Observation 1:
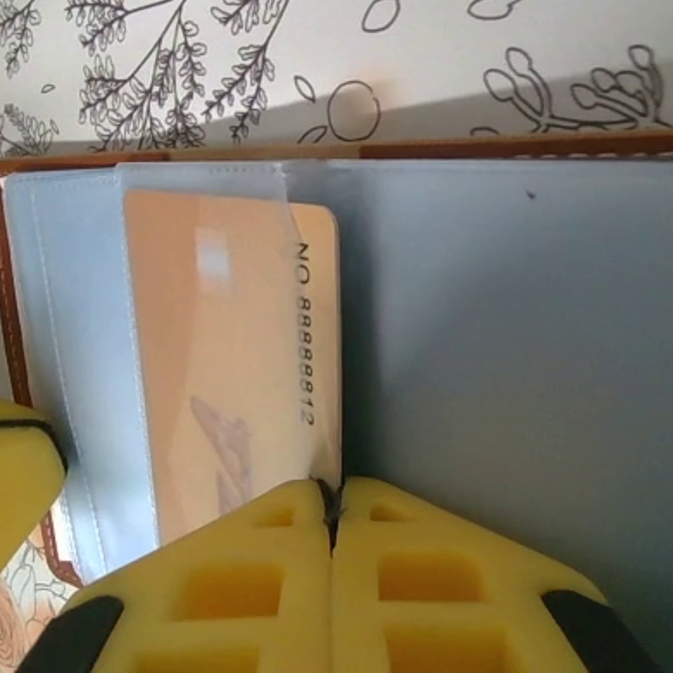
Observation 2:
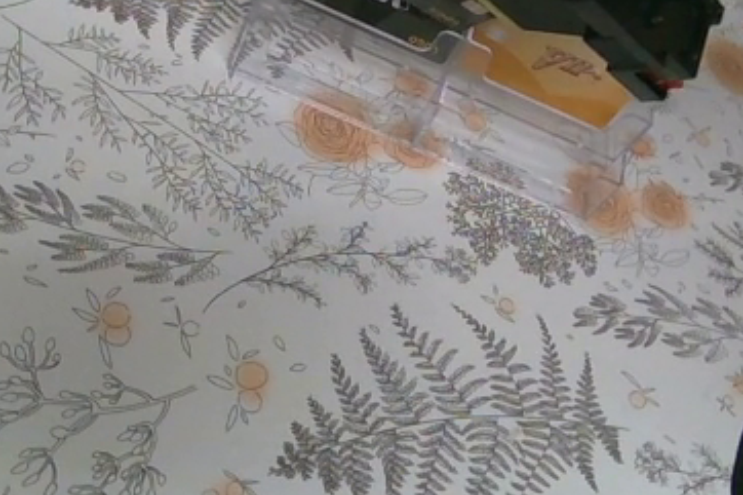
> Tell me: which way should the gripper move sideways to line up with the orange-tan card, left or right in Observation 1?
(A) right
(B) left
B
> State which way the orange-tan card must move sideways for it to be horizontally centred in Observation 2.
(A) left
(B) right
A
